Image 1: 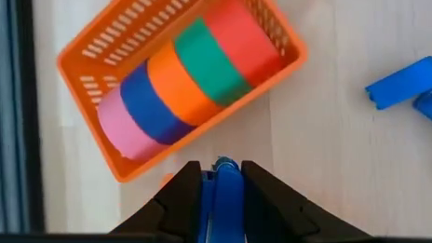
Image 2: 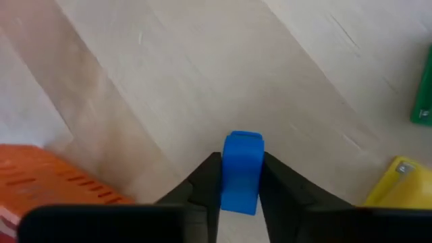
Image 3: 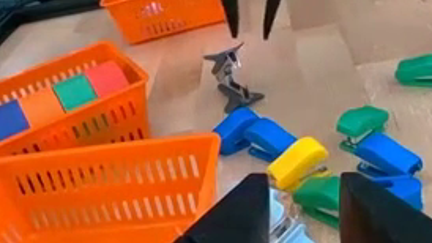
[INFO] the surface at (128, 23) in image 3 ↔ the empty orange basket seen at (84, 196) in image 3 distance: 309 mm
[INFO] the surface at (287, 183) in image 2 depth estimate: 72 mm
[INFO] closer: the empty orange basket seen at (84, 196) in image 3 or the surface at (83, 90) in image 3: the empty orange basket seen at (84, 196) in image 3
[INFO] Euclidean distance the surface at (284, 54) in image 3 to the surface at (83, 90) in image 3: 207 mm
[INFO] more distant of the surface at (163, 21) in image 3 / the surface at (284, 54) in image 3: the surface at (163, 21) in image 3
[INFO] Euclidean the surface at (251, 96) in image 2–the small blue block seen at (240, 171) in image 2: 42 mm
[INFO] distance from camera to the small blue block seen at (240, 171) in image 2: 91 mm
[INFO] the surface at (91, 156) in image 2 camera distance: 147 mm
